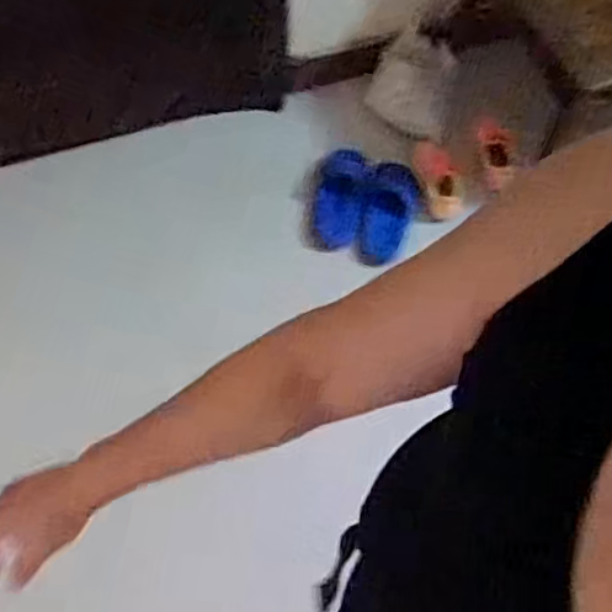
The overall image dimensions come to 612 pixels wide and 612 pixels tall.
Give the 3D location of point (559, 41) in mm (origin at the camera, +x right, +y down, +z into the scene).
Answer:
(549, -572, 1570)

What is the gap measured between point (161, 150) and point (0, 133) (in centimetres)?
42.1

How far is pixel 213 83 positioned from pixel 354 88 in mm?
374

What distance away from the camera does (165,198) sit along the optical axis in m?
2.155

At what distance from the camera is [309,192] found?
1851 millimetres

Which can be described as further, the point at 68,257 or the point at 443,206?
the point at 68,257

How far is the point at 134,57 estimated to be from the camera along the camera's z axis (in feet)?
5.849

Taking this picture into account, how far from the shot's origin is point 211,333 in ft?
8.106

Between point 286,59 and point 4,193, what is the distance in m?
0.827

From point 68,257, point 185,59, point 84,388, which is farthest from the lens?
point 84,388

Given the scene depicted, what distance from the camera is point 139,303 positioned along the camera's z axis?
234.3cm

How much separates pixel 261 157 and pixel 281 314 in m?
0.601

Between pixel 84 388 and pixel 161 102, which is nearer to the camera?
pixel 161 102

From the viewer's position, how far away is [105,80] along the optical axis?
1.802 metres

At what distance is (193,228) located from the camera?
88.07 inches

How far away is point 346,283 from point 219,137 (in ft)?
2.220

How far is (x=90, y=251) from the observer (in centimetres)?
217.4

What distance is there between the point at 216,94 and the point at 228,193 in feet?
0.972

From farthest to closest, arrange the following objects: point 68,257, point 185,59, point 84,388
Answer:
point 84,388, point 68,257, point 185,59

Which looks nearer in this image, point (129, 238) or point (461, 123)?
point (461, 123)

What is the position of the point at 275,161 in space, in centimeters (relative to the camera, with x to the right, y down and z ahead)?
(-8.7, -40.8, 208.8)

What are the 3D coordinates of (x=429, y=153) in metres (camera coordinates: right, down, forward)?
(0.327, -0.406, 1.950)

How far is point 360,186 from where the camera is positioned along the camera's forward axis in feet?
6.178
